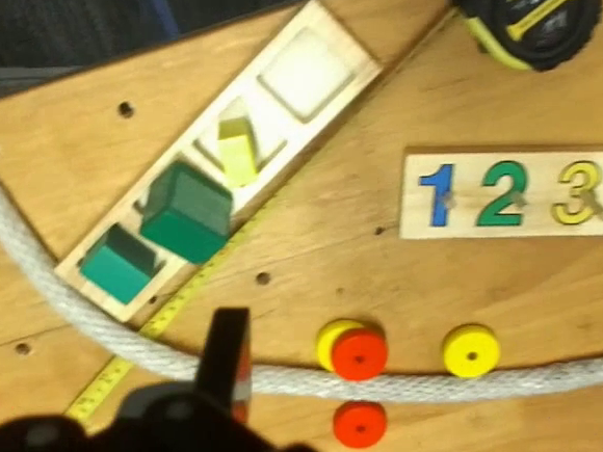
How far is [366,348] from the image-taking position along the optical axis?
18.81 inches

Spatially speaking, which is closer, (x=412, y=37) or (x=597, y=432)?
(x=412, y=37)

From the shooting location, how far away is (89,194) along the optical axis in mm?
451

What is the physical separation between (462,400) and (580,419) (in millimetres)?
97

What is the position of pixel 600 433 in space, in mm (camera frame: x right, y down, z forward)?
(213, 148, 539)

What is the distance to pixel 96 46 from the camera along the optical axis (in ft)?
4.427

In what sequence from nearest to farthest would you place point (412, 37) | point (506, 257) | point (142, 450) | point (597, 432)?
point (142, 450), point (412, 37), point (506, 257), point (597, 432)

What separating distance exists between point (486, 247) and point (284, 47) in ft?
0.579

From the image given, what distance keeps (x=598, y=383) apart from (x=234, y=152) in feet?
0.946

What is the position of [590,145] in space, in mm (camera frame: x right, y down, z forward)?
(172, -48, 452)

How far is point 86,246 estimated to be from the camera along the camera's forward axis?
1.489ft

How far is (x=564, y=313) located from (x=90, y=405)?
1.044ft

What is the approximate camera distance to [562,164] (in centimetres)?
45.0

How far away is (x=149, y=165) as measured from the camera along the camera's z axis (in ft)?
1.462

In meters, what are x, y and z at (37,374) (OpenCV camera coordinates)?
(-0.172, 0.097, 0.501)

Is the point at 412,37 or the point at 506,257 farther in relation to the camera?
the point at 506,257

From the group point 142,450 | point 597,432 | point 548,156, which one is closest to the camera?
point 142,450

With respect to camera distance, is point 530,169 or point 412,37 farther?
point 530,169

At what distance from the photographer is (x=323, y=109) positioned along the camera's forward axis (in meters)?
0.431

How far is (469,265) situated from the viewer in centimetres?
47.8

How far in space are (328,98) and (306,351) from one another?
170 mm

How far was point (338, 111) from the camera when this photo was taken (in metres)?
0.428
